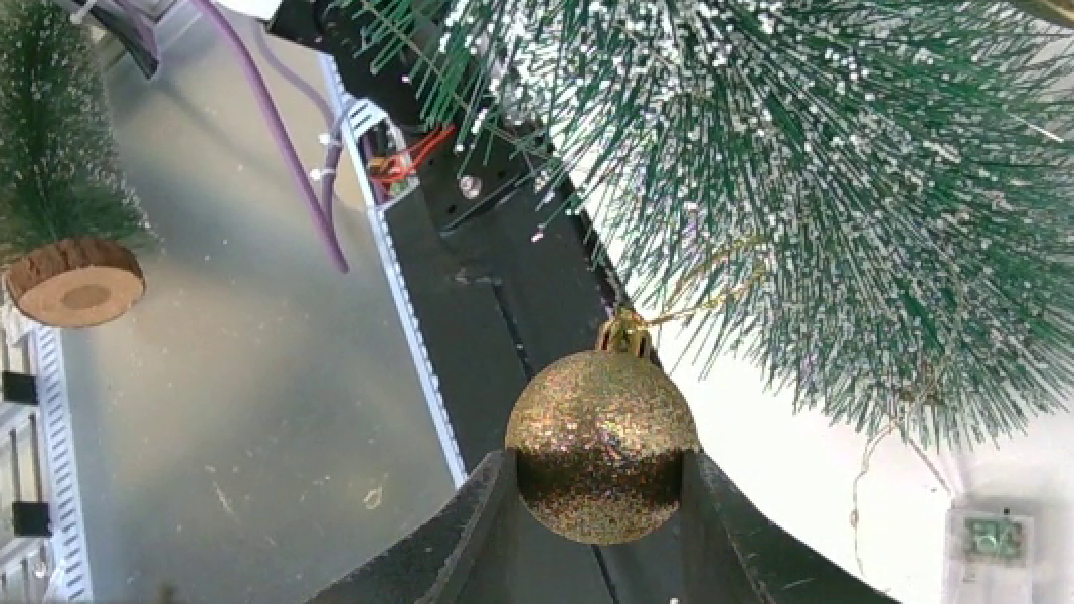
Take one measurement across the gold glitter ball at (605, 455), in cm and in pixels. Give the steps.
Physical size ~ 3.8 cm
Opposite edges: (576, 354), (631, 540)
Size in the image = sqrt((631 - 576)**2 + (540 - 354)**2) = 194 px
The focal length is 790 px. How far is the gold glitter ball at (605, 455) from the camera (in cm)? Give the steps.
Depth = focal length * physical size / size in the image = 790 * 3.8 / 194 = 15.5 cm
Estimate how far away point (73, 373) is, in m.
0.661
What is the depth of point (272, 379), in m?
0.546
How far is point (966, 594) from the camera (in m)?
0.327
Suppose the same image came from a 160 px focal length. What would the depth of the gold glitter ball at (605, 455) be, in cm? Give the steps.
Depth = focal length * physical size / size in the image = 160 * 3.8 / 194 = 3.1 cm
